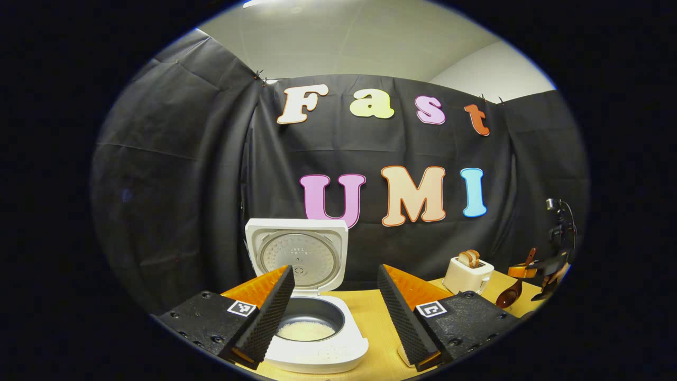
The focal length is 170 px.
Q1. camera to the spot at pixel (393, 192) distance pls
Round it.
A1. About 71cm

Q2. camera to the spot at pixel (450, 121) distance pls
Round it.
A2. About 69cm

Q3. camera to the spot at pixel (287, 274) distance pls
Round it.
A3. About 13cm

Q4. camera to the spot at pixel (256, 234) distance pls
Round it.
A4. About 34cm

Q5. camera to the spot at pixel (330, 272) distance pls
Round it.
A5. About 38cm

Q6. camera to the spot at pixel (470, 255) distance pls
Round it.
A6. About 43cm

